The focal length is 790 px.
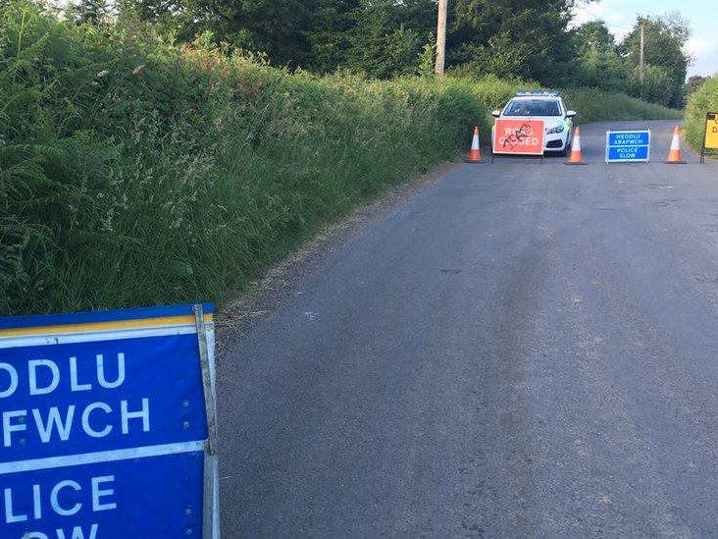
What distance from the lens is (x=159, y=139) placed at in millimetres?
7193

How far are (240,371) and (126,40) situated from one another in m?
3.59

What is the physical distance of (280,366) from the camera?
225 inches

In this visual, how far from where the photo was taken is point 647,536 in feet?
11.9

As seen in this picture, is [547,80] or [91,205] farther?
[547,80]

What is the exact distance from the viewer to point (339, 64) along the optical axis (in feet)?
112

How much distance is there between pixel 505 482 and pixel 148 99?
203 inches

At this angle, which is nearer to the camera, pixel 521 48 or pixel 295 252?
pixel 295 252

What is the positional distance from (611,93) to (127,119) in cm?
5233

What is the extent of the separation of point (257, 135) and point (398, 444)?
6.70 metres

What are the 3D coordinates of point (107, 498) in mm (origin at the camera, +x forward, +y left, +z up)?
(2982, 966, -878)

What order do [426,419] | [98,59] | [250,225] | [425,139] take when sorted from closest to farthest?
[426,419]
[98,59]
[250,225]
[425,139]

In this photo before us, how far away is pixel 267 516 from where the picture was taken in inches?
148

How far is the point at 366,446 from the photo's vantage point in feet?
14.8

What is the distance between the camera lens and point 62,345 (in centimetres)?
285

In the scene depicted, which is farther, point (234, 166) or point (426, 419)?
point (234, 166)

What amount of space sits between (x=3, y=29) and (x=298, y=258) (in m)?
4.32

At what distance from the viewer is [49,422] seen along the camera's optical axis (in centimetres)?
286

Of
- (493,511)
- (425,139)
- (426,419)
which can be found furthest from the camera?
(425,139)

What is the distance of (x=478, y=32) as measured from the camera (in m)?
42.2

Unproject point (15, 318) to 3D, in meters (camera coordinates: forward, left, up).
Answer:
(2.80, 1.25, -0.18)

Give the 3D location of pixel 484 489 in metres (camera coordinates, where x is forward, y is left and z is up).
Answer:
(4.05, -0.63, -1.11)

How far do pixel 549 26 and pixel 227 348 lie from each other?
4138cm
